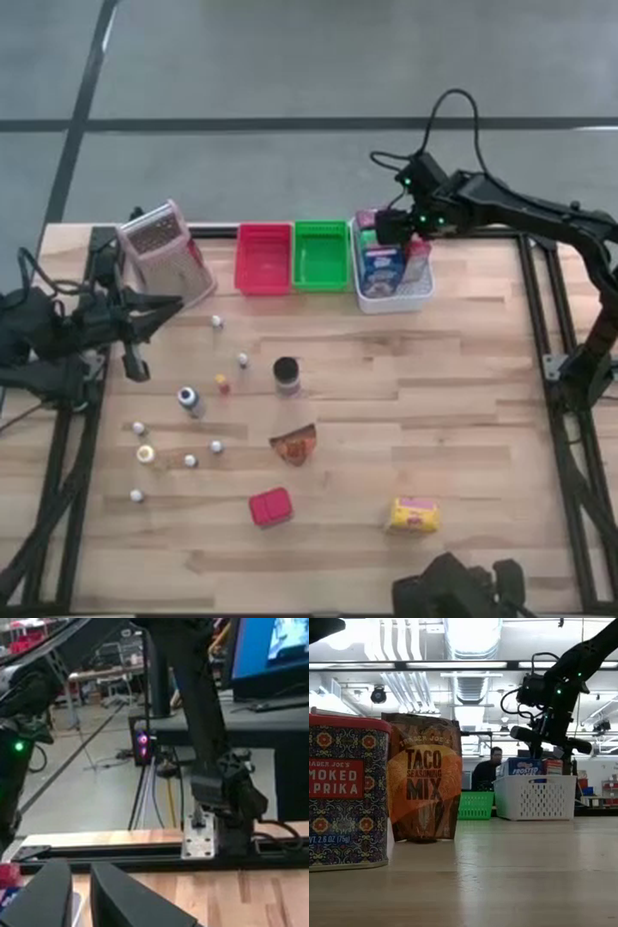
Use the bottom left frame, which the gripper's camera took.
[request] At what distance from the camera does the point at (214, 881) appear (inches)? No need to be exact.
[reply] Around 27 inches.
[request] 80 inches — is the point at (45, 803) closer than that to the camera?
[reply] No
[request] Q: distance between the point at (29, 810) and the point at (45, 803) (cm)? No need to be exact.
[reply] About 11 centimetres.
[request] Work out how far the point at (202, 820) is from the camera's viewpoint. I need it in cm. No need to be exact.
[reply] Approximately 78 centimetres.
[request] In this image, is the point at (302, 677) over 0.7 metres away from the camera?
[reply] Yes
